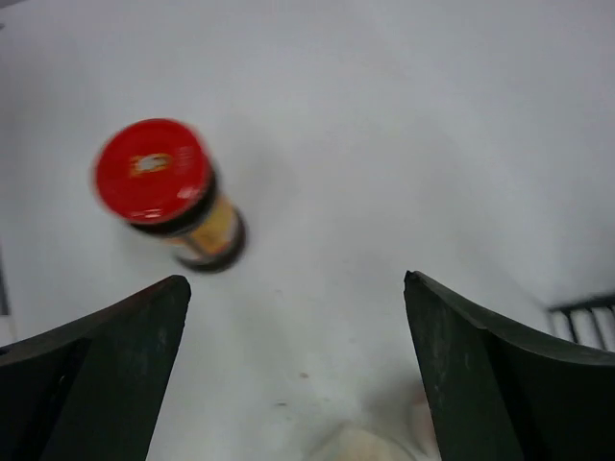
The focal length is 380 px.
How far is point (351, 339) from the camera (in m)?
0.30
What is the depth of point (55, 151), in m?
0.38
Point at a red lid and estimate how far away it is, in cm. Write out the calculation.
Position in the image: (152, 172)
Opposite edges: (106, 204), (196, 138)
Span in the image = √((196 − 106)² + (204 − 138)²) = 112 px
Physical span ≈ 6.0 cm
Distance = focal length × physical span ÷ span in the image = 380 × 6.0 ÷ 112 = 20.4 cm
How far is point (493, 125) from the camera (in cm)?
36.7
